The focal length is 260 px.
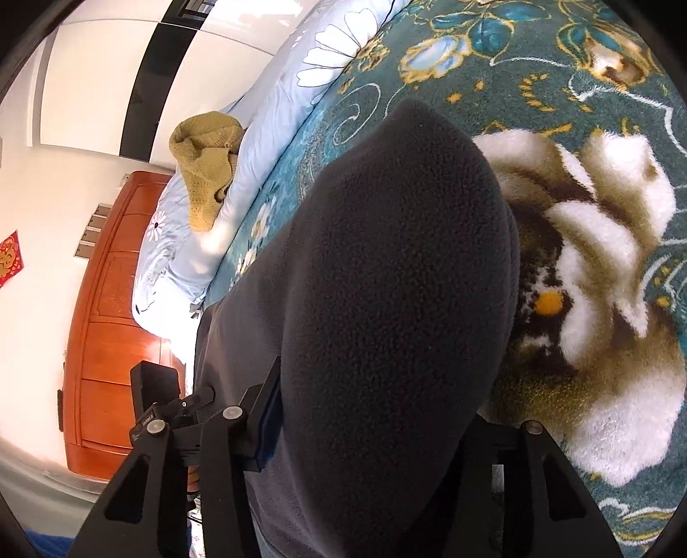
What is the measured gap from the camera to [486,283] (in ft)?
0.200

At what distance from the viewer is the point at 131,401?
723mm

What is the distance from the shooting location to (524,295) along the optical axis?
8.3cm

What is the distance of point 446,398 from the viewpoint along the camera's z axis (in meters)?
0.060

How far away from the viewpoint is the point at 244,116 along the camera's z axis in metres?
0.770

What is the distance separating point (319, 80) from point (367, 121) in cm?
15.1

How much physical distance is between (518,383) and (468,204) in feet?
0.218

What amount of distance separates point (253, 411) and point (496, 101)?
0.602ft

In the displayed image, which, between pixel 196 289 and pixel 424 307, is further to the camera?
pixel 196 289

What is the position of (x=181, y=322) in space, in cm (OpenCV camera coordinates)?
(-52.2, 8.6, 73.6)

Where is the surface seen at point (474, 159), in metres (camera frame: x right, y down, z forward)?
(0.037, -0.038, 0.061)

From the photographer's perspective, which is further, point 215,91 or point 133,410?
point 215,91

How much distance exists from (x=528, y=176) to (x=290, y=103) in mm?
331

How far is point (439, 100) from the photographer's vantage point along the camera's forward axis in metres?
0.127

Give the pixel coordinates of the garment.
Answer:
(399, 279)

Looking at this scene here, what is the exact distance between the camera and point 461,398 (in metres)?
0.060

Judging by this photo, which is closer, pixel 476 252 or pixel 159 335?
pixel 476 252

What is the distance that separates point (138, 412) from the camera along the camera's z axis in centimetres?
21.7
